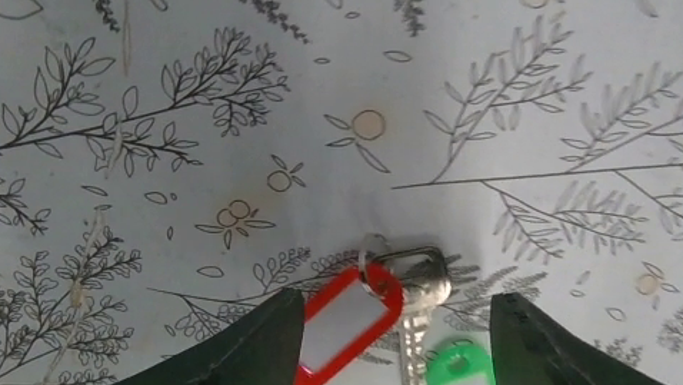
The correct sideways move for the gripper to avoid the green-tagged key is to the left.
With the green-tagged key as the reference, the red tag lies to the left in the picture.
